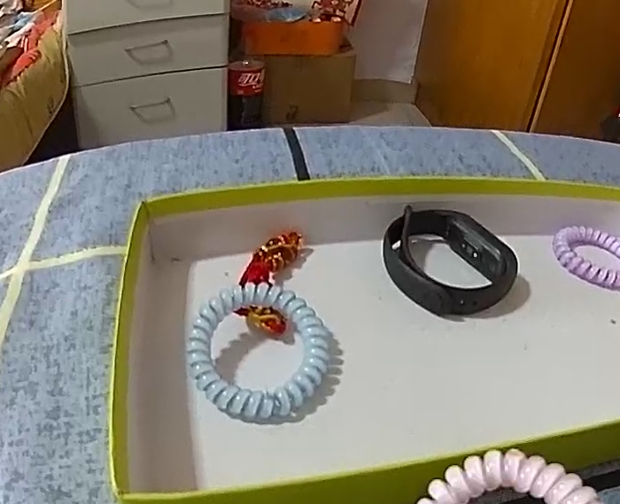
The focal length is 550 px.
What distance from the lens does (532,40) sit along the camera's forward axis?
3.331 ft

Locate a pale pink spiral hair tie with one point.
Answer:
(526,485)

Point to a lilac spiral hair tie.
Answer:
(599, 257)

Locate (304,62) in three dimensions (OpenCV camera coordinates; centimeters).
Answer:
(-3.7, -55.3, 152.1)

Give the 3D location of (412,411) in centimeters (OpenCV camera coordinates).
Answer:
(3.6, 5.7, 18.5)

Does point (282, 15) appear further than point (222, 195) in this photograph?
Yes

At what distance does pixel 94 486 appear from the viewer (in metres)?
0.16

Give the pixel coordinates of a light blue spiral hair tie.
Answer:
(262, 352)

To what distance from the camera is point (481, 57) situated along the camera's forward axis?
1268 millimetres

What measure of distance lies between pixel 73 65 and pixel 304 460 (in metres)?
1.27

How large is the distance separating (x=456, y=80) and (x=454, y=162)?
121.6cm

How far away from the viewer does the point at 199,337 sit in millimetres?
197

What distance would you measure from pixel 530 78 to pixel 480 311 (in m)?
0.97

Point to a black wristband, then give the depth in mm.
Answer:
(448,261), 260 mm

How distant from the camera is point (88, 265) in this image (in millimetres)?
254

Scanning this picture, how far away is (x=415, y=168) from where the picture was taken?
0.34 m

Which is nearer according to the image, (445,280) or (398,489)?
(398,489)

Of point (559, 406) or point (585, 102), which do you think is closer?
point (559, 406)

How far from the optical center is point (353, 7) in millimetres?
1505

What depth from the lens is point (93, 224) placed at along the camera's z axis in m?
0.28
